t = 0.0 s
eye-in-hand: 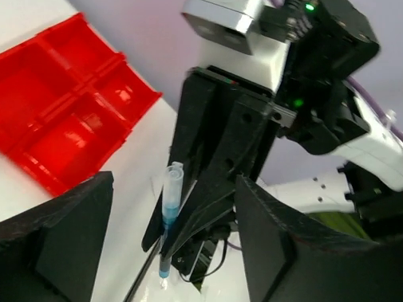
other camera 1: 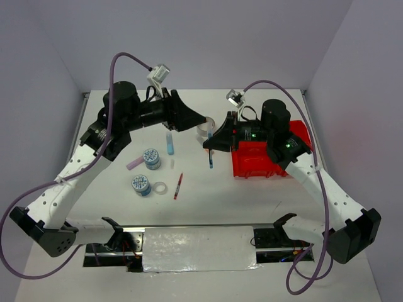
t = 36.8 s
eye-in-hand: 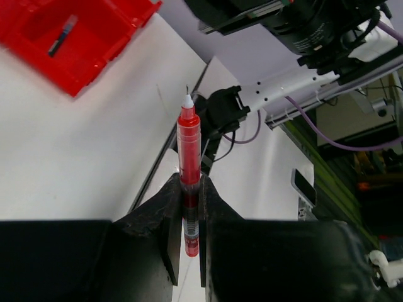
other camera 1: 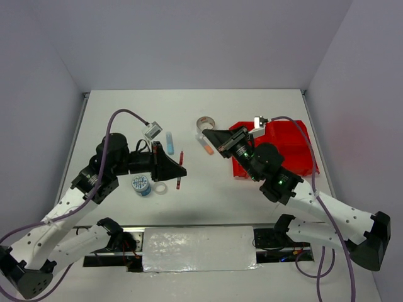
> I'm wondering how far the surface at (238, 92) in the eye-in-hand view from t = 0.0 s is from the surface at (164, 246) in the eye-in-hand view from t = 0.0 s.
11.4 centimeters
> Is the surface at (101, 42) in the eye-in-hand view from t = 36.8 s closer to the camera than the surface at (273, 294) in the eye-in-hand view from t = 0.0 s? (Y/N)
N
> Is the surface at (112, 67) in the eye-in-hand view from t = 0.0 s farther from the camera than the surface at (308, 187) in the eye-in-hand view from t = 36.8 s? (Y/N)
N
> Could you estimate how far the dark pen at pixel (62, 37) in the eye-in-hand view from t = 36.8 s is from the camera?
44.7 centimeters
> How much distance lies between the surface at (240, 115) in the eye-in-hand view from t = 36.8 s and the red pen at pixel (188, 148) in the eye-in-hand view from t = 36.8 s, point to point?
40.8 centimeters
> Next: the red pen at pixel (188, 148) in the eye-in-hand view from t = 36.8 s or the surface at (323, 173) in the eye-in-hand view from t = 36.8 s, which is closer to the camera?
the red pen at pixel (188, 148) in the eye-in-hand view from t = 36.8 s
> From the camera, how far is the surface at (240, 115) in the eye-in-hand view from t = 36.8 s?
49.8 centimeters
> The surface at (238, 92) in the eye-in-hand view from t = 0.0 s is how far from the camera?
20.2 centimeters
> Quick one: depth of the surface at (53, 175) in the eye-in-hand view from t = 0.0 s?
49.0 centimeters
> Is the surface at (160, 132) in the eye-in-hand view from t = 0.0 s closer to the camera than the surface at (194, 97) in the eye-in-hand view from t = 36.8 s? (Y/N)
N
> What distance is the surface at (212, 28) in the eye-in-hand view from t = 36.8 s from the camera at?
18.8 centimeters
